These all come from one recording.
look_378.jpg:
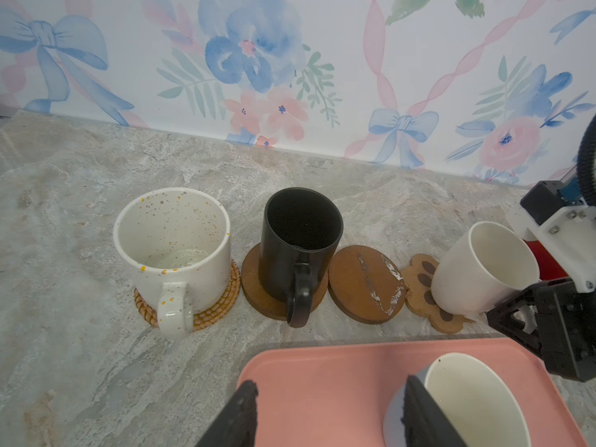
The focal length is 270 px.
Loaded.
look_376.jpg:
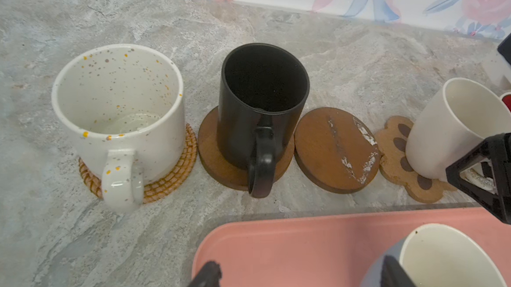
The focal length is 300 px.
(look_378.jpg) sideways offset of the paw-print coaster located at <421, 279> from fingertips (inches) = right 5.4
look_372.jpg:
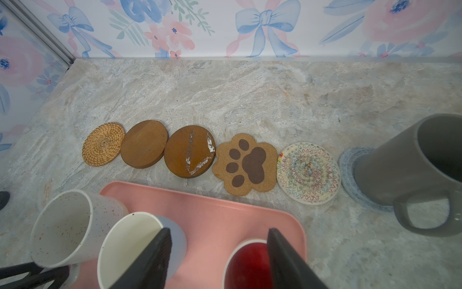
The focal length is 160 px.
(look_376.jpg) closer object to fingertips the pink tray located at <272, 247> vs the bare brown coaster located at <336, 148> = pink tray
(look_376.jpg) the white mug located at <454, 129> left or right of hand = right
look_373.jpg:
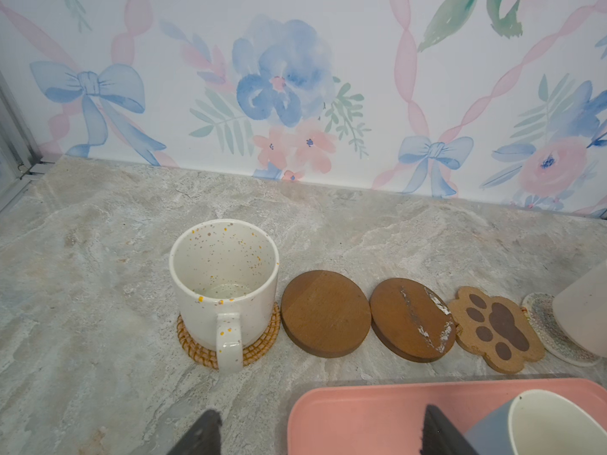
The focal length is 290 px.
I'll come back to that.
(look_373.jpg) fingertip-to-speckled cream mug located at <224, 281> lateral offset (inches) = left 4.1
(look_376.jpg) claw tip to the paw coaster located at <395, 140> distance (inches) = 12.8
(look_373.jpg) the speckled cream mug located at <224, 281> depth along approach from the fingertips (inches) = 8.4
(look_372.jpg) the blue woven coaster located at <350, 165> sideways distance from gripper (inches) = right 9.0
